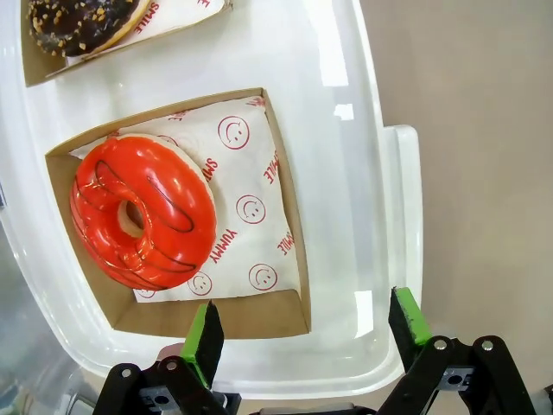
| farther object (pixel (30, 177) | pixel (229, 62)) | pixel (30, 177) |
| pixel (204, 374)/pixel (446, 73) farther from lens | pixel (446, 73) |
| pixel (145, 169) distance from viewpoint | 145 millimeters |
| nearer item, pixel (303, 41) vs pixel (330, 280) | pixel (303, 41) |
